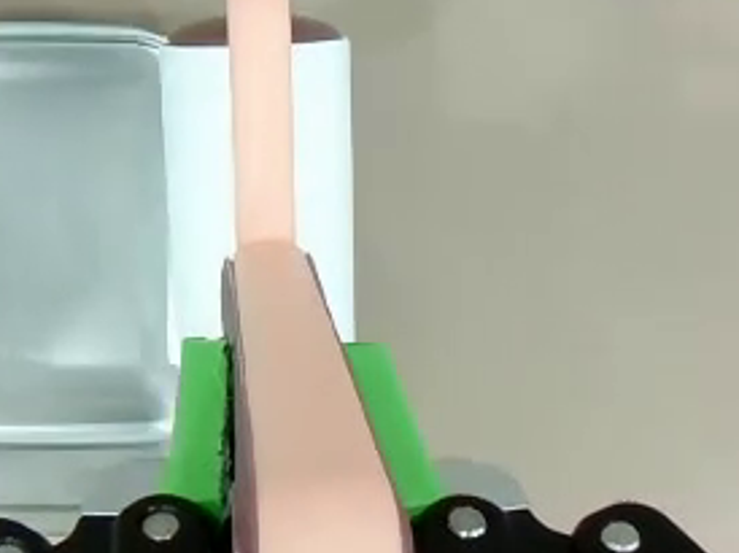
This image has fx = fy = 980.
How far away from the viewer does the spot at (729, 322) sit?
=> 41.7 centimeters
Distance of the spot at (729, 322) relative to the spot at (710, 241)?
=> 4.4 centimeters
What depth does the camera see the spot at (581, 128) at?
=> 36.3 centimeters
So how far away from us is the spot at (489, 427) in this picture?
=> 41.3 centimeters
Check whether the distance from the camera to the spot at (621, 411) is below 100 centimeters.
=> yes
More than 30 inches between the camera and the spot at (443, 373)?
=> no
